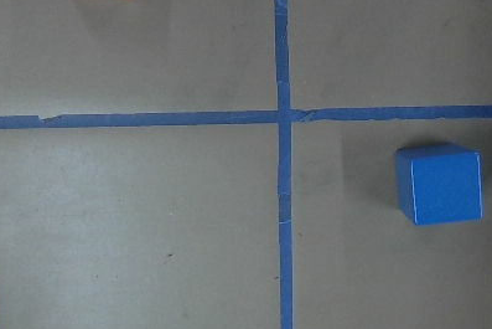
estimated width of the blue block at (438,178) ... 0.058 m.
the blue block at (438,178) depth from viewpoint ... 0.402 m.
